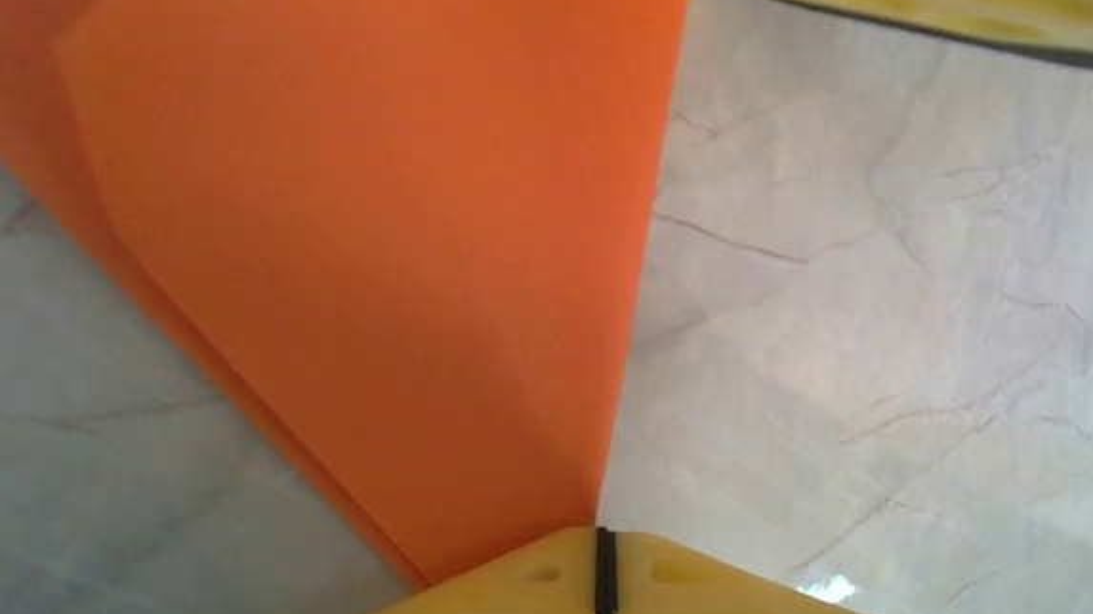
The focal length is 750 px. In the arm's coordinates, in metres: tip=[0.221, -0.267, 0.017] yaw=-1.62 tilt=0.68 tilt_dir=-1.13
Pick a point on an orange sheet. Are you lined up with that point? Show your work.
Orange sheet: pixel (346, 115)
Going straight down, the gripper lands at: (592, 564)
Offset right in the picture ≈ -0.029 m
Offset up in the picture ≈ 0.055 m
Picture right, in the arm's axes = (cos(yaw), sin(yaw)) = (cos(-1.62), sin(-1.62)) = (-0.049, -0.999)
Picture up, in the arm's axes = (-sin(yaw), cos(yaw)) = (0.999, -0.049)
Move = offset right · picture right + offset up · picture up = -0.029 · (-0.049, -0.999) + 0.055 · (0.999, -0.049) = (0.056, 0.026) m
Goal = tip + move = (0.221, -0.267) + (0.056, 0.026) = (0.277, -0.241) m
Length of the move = √(0.056² + 0.026²) = 0.062 m
Lined up (within 0.02 m)? 0.062 ≥ 0.02, so no
